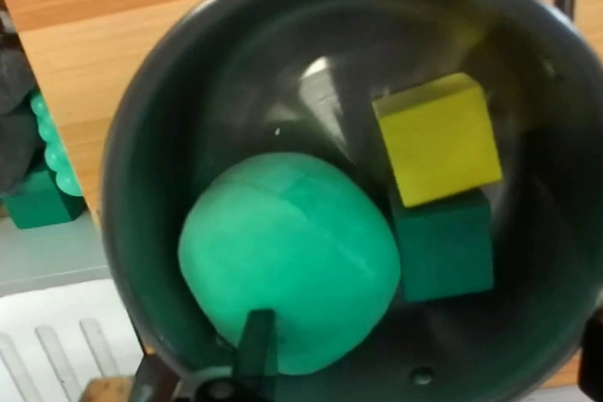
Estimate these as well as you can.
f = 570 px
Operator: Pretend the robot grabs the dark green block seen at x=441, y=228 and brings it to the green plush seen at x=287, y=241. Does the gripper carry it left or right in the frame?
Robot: Left.
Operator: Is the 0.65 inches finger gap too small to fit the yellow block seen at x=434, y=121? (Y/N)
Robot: Y.
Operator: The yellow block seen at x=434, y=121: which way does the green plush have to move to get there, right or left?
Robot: Right.
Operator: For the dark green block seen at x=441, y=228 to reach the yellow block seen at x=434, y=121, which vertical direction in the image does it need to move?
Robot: Up.
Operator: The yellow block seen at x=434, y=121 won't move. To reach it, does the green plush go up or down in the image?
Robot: Up.
